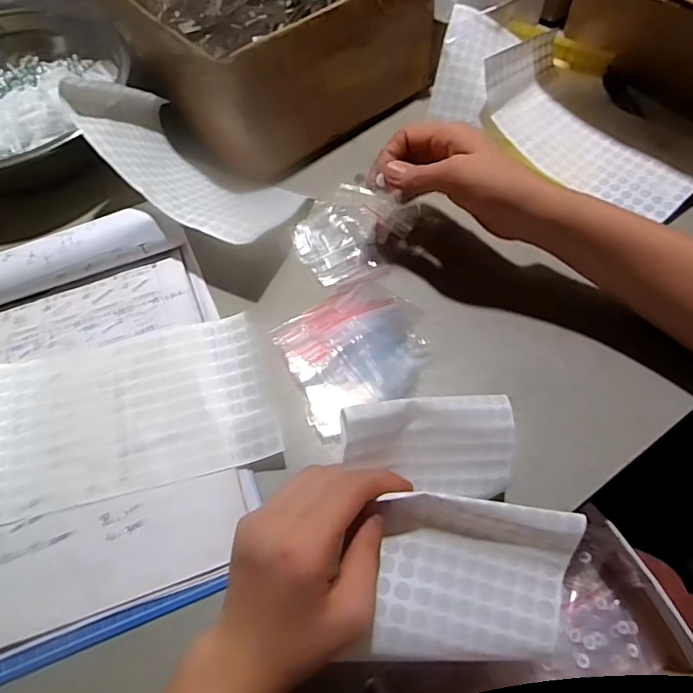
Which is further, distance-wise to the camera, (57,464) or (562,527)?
(57,464)

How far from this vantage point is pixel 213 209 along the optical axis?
1.462ft

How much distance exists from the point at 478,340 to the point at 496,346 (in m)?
0.01

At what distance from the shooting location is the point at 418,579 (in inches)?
11.78

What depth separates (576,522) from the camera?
0.29 meters

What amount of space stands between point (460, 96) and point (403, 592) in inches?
18.46

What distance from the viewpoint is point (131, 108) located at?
0.49 meters

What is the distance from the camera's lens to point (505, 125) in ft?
1.69

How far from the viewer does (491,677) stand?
413 millimetres

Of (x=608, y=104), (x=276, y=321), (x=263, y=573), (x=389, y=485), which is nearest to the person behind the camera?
(x=263, y=573)

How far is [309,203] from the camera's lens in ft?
1.59

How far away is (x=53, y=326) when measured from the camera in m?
0.42

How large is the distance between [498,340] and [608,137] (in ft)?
0.88

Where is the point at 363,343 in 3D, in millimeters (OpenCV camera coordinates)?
(14, -2, 409)

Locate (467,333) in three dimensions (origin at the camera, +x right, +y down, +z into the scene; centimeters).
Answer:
(10.1, -1.1, 42.2)

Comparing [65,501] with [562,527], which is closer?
[562,527]

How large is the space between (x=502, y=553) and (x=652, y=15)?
0.56 meters

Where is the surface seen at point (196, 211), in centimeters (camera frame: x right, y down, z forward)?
(-13.0, -11.7, 43.8)

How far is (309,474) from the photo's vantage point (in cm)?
29.9

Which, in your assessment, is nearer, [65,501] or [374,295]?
[65,501]

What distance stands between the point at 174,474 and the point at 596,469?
30.2cm

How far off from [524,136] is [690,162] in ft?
0.50

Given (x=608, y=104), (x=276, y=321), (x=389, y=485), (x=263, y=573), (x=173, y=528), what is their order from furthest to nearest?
(x=608, y=104)
(x=276, y=321)
(x=173, y=528)
(x=389, y=485)
(x=263, y=573)
